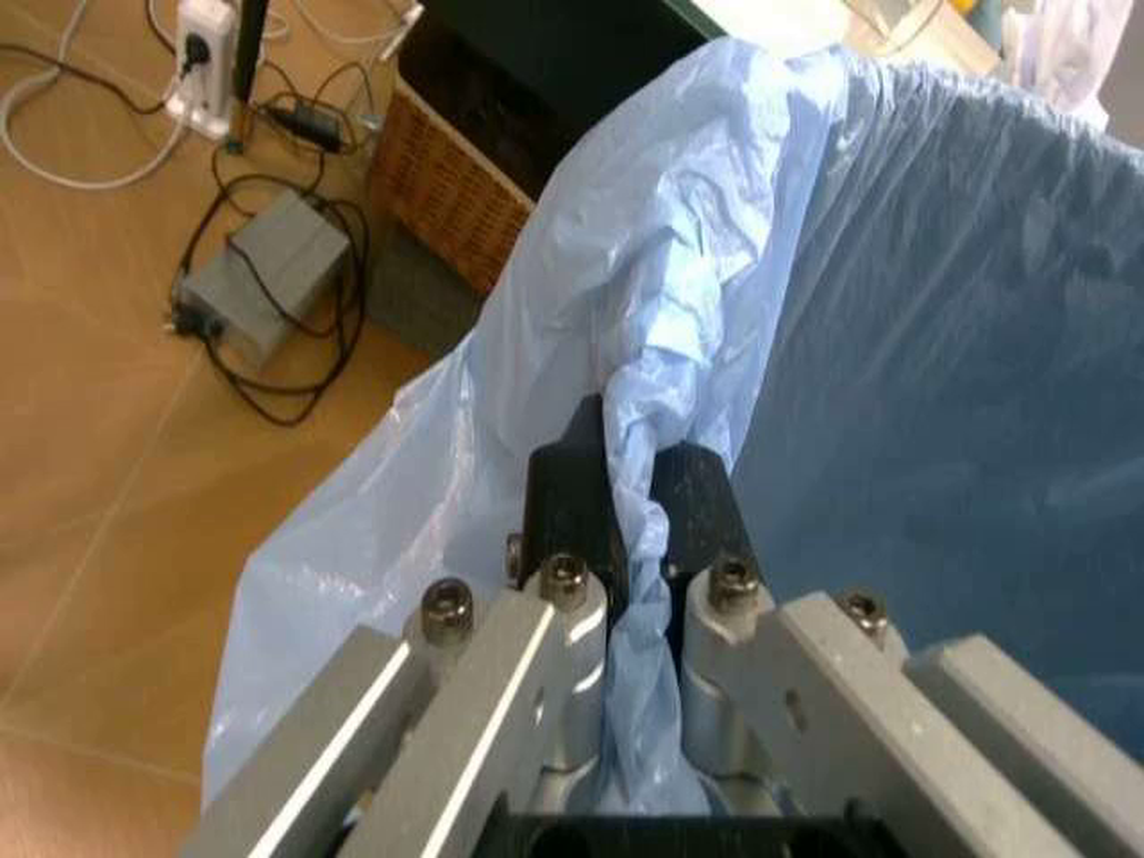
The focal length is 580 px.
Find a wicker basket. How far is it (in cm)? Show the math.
Location: (442, 188)
Opposite edges: (405, 223), (476, 148)
Size in the image = sqrt((476 - 405)^2 + (223 - 148)^2) = 103 px
Real size ≈ 16.6 cm
Depth = focal length * real size / size in the image = 580 * 16.6 / 103 = 93.5 cm
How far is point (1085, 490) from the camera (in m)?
0.182
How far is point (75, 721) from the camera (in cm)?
58.8
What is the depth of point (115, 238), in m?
0.830
